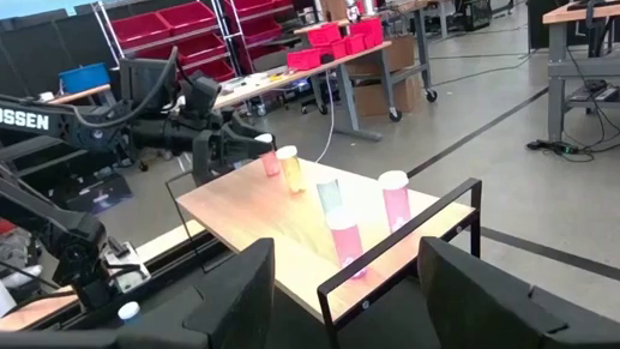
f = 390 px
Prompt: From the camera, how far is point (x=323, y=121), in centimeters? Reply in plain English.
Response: Approximately 422.2 cm.

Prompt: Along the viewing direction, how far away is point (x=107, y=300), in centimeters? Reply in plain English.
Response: The camera is 61.8 cm from point (x=107, y=300).

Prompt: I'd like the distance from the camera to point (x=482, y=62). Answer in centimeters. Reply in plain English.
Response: Around 481.4 cm.

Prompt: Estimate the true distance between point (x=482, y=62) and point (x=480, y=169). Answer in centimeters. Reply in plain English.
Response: It comes to 288.7 cm.

